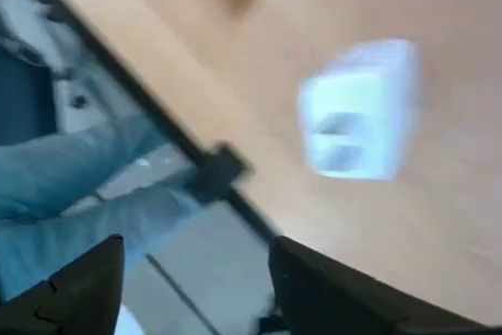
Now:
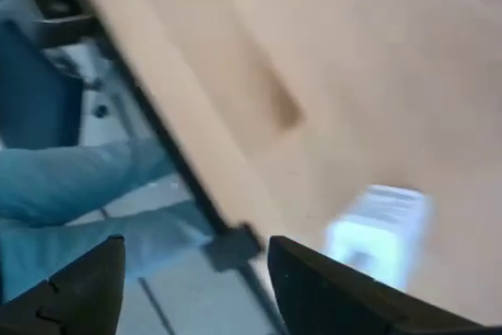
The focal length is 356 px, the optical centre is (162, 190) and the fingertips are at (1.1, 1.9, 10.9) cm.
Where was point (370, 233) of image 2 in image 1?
[349, 85]
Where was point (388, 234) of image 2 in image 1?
[370, 78]
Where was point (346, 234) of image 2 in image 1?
[324, 104]
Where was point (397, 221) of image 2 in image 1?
[379, 64]
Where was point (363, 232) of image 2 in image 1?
[341, 86]
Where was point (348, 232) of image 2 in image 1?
[325, 98]
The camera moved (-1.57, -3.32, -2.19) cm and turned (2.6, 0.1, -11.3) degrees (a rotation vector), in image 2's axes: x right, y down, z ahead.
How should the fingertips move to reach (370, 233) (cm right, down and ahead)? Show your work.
Match in image 1: (349, 85)
Lens distortion: small
Without the rotation = (349, 85) rotated by (-2.6, -0.1, 11.3) degrees = (362, 140)
Parallax in y = 140 - 233 = -93 px
Pixels from centre = 140 - 190 = -50 px
Depth = (focal length × move down - pixels from centre × move ahead) / parallax = (356 × (-3.32) - (-50) × (-2.19)) / (-93) = (-1181.92 - 109.5) / (-93) = -1291.42 / (-93) = 13.9 cm
Right of the camera = (x - centre x) × depth / focal length = (370 - 162) × 13.9 / 356 = 8.1 cm
Down from the camera = (y - centre y) × depth / focal length = (233 - 190) × 13.9 / 356 = 1.7 cm
Offset = (right, down, depth) - fingertips = (8.1, 1.7, 13.9) - (1.1, 1.9, 10.9) = (7.0, -0.2, 3.0) cm
Between the fingers? no
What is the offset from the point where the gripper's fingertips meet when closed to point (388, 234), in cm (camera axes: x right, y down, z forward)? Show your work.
Match in image 1: (370, 78)
Lens distortion: small
Without the rotation = (370, 78) rotated by (-2.6, -0.1, 11.3) degrees = (383, 138)
Parallax in y = 138 - 234 = -96 px
Pixels from centre = 138 - 190 = -52 px
Depth = (focal length × move down - pixels from centre × move ahead) / parallax = (356 × (-3.32) - (-52) × (-2.19)) / (-96) = (-1181.92 - 113.88) / (-96) = -1295.8 / (-96) = 13.5 cm
Right of the camera = (x - centre x) × depth / focal length = (388 - 162) × 13.5 / 356 = 8.6 cm
Down from the camera = (y - centre y) × depth / focal length = (234 - 190) × 13.5 / 356 = 1.7 cm
Offset = (right, down, depth) - fingertips = (8.6, 1.7, 13.5) - (1.1, 1.9, 10.9) = (7.5, -0.2, 2.6) cm
Between the fingers? no
